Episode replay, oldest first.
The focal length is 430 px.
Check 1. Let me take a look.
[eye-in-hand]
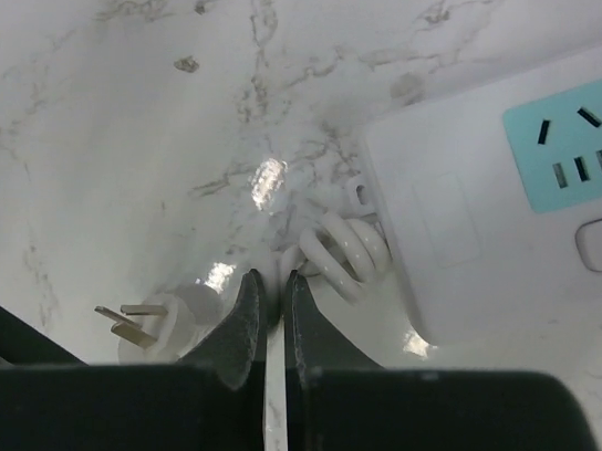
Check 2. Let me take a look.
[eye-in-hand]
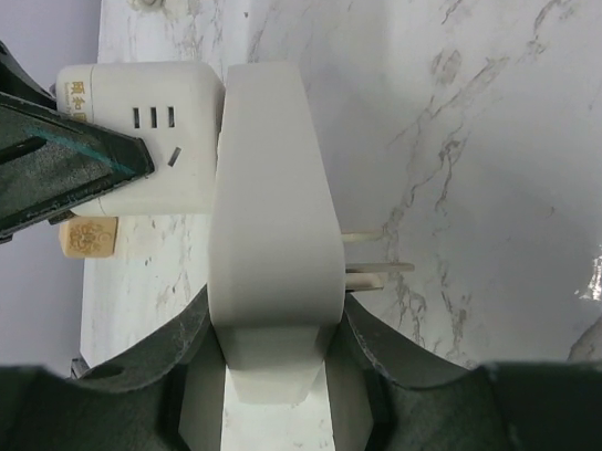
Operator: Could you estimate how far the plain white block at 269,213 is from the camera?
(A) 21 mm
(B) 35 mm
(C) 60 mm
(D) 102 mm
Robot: D
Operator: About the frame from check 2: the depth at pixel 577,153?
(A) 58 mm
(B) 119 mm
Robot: B
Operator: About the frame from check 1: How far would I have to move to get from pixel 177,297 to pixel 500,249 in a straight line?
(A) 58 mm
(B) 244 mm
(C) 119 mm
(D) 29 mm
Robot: C
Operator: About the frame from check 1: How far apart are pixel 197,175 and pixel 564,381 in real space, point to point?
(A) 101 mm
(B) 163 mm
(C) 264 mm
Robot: B
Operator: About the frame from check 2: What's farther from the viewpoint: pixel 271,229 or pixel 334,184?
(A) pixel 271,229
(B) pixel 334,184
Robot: B
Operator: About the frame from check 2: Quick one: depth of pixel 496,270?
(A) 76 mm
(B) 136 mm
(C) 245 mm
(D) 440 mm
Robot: B
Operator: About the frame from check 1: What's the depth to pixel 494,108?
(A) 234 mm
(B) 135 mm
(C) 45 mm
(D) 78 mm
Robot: B
